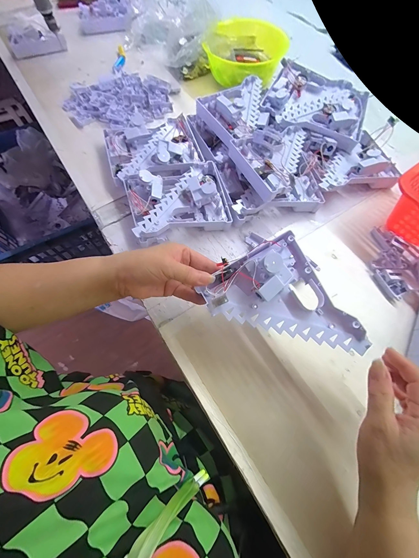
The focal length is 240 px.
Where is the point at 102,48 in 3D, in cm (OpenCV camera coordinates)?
(-29.6, -63.6, 65.4)

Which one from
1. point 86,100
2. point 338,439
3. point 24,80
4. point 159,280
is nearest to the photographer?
point 159,280

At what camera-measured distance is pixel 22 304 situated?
0.259 m

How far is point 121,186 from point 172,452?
17.27 inches

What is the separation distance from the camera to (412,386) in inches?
8.80

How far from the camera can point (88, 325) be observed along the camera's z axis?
3.540 ft

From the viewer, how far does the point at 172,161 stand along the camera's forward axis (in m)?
0.435

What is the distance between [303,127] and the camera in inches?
17.99

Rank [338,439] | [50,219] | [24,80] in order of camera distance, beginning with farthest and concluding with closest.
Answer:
1. [50,219]
2. [24,80]
3. [338,439]

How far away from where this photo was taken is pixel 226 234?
415 millimetres

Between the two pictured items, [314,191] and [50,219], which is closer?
[314,191]

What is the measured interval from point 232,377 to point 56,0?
1210 millimetres

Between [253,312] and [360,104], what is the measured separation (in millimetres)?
492

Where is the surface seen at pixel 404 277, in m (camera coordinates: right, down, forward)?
(0.299, -0.002, 0.363)

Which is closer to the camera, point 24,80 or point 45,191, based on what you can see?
point 24,80

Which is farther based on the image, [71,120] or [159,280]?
[71,120]

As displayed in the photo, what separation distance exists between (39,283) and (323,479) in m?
0.395

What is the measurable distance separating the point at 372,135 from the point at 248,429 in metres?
0.561

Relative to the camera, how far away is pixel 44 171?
42.00 inches

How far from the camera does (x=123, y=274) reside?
26.0 centimetres

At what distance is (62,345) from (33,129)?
0.918 m

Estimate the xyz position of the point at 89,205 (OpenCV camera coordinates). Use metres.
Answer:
(-0.222, -0.137, 0.439)

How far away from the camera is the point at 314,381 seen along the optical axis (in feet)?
1.069
